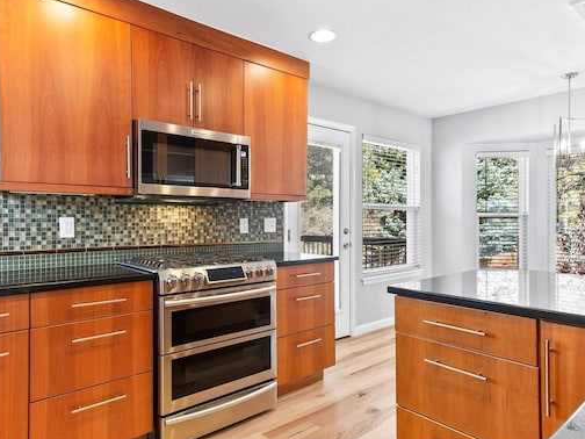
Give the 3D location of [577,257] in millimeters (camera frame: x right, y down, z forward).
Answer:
(2857, 381, 4184)

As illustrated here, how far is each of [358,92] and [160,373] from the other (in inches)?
119

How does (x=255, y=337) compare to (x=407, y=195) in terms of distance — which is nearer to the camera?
(x=255, y=337)

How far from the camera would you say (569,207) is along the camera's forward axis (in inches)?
168

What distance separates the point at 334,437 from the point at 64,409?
4.52 ft

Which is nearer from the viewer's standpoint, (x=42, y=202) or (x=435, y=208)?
(x=42, y=202)

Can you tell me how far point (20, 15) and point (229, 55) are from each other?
117cm

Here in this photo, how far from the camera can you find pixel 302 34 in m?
2.74

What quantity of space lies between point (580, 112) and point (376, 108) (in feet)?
6.12

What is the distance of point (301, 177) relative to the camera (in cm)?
317

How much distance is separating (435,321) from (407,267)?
3.25m

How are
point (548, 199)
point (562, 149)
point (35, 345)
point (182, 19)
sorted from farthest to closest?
1. point (548, 199)
2. point (562, 149)
3. point (182, 19)
4. point (35, 345)

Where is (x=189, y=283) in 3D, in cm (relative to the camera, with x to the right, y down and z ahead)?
(-54, 34, 217)

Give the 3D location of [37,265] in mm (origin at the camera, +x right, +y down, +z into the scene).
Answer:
(-1391, 251, 2242)

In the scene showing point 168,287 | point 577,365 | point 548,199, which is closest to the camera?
point 577,365

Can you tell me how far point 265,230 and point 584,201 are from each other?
3.22 m

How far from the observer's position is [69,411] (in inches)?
72.4

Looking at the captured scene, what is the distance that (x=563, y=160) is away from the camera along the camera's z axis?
3200 millimetres

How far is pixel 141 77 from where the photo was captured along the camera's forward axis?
7.65ft

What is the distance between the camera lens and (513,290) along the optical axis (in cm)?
166

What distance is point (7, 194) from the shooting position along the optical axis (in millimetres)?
2188

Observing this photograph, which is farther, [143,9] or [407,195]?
[407,195]

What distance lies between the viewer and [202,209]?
9.75 ft
